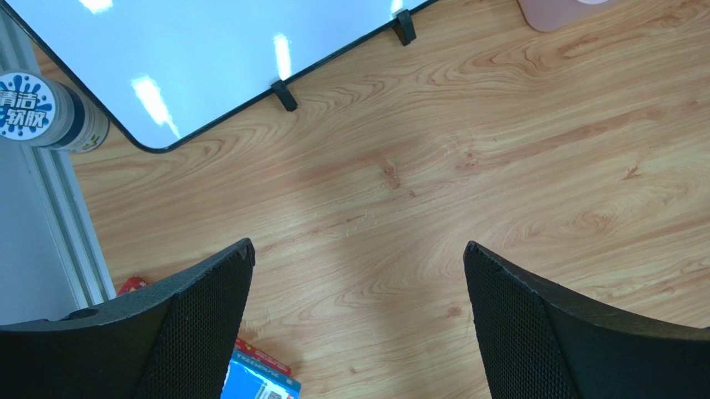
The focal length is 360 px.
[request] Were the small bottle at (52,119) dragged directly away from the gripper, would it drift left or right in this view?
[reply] left
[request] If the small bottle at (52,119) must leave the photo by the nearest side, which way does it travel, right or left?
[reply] left
